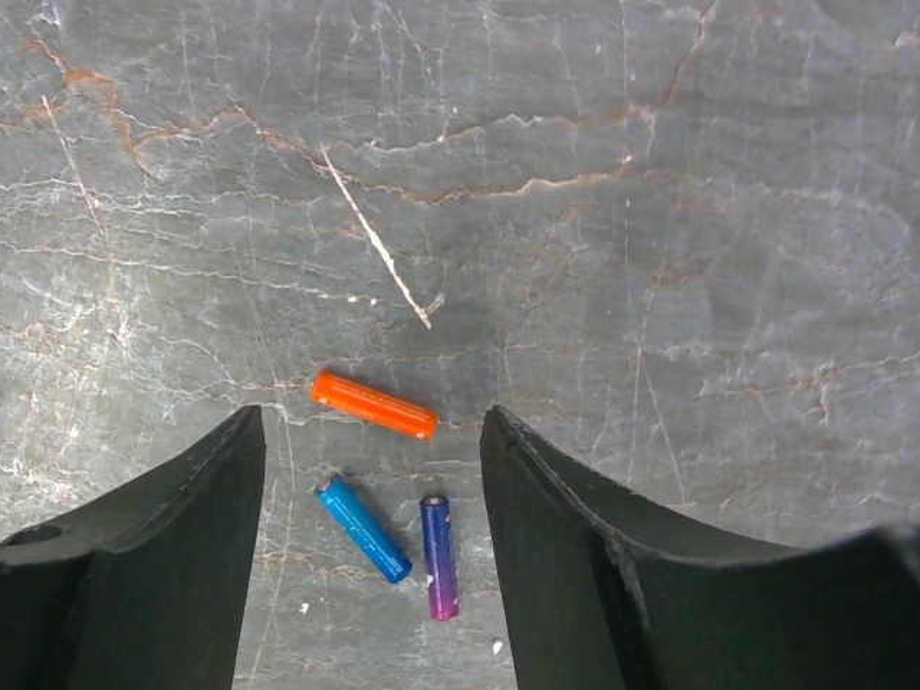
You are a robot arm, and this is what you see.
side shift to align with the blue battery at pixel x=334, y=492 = 1.4 cm to the left
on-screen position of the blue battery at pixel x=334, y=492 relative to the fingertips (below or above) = below
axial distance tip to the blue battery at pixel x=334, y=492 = 1.3 cm
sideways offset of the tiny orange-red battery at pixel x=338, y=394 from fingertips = 1.2 cm to the left
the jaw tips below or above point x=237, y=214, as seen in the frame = below
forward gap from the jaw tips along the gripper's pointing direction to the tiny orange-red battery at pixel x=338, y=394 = 3.5 cm
